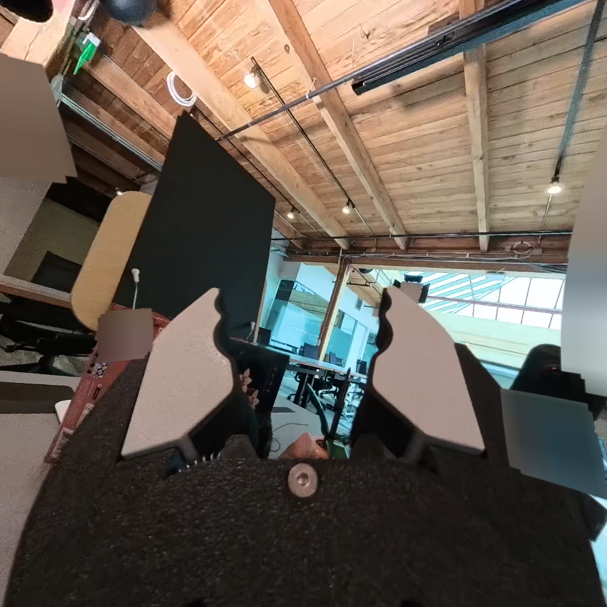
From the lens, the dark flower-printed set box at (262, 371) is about 451 mm away.
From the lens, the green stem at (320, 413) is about 421 mm away.
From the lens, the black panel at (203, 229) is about 509 mm away.
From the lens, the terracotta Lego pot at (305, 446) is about 408 mm away.
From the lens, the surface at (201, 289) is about 490 mm away.
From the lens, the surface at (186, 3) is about 2280 mm away.
